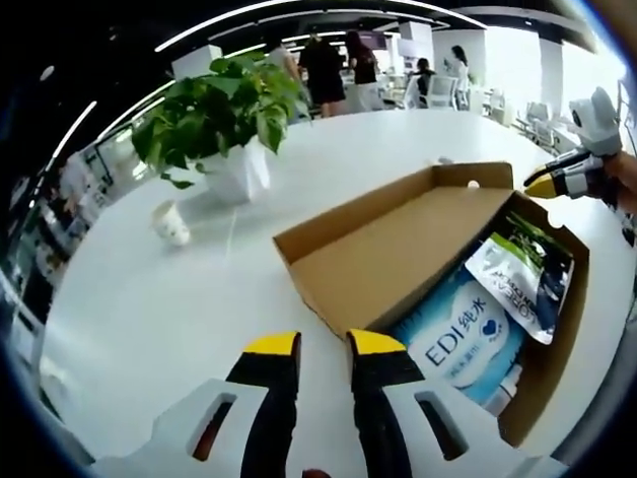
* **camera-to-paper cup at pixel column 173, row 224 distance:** 344 millimeters.
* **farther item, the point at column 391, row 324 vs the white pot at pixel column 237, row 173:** The white pot at pixel column 237, row 173.
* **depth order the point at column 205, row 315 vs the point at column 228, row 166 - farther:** The point at column 228, row 166.
